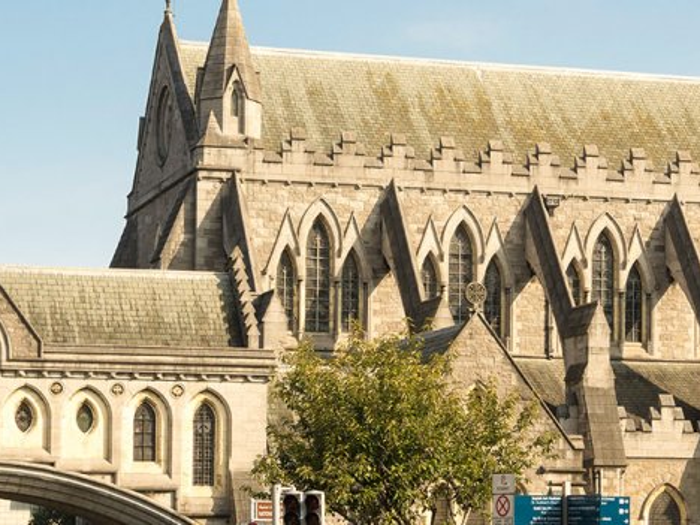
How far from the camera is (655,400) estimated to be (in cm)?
6781

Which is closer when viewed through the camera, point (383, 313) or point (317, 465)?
point (317, 465)

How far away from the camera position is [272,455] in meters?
59.8

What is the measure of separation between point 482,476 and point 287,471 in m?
3.59

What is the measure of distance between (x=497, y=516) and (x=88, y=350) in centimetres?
1499

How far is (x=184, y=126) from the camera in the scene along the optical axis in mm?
68732

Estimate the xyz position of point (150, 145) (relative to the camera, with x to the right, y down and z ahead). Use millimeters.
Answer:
(-4569, -2680, 72390)

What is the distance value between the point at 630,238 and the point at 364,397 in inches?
562

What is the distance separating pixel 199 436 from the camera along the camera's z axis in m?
60.3

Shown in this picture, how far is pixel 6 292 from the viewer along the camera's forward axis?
59.6 metres

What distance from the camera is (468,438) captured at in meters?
58.2

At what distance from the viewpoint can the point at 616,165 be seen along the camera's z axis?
70.7 meters

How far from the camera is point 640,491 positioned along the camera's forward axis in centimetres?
6466

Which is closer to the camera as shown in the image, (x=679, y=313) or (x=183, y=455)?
(x=183, y=455)

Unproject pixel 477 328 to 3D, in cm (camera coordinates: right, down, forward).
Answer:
(255, 132, 6244)

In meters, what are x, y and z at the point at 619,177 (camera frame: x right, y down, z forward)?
(6.08, -1.93, 70.30)

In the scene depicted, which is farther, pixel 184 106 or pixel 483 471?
pixel 184 106

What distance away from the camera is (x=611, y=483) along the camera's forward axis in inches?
2488

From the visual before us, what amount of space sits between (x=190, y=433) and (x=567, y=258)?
1299 cm

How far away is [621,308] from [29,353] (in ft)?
53.9

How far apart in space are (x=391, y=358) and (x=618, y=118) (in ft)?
53.6
